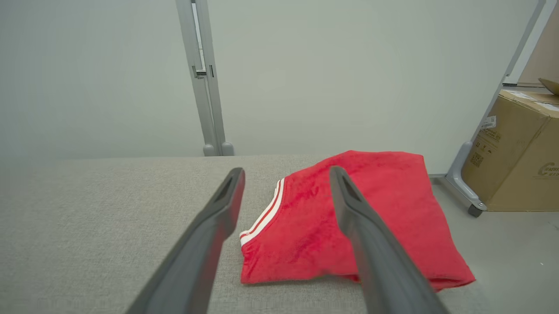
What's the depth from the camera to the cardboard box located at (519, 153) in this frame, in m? 0.680 meters
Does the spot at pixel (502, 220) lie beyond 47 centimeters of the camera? yes
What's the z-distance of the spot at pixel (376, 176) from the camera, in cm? 25.0 centimeters
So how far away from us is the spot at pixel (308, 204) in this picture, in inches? 9.9 inches
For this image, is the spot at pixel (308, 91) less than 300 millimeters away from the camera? no
